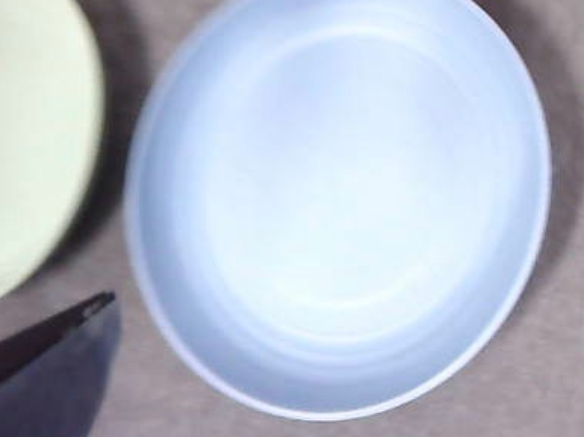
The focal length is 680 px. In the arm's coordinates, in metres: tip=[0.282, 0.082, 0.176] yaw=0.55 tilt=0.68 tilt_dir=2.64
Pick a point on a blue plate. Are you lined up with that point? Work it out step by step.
Blue plate: at (339, 183)
Spot straight below the gripper: (502, 317)
Gap right in the picture ~ -0.079 m
Gap up in the picture ~ 0.061 m
Picture right, in the arm's axes = (cos(yaw), sin(yaw)) = (cos(0.55), sin(0.55)) = (0.853, 0.523)
Picture up, in the arm's axes = (-sin(yaw), cos(yaw)) = (-0.523, 0.853)
Move = gap right * picture right + gap up * picture up = -0.079 * (0.853, 0.523) + 0.061 * (-0.523, 0.853) = (-0.099, 0.011) m
Goal = tip + move = (0.282, 0.082) + (-0.099, 0.011) = (0.183, 0.093) m
Length of the move = sqrt((-0.099)**2 + 0.011**2) = 0.100 m
Lined up (within 0.02 m)? 0.100 >= 0.02, so no
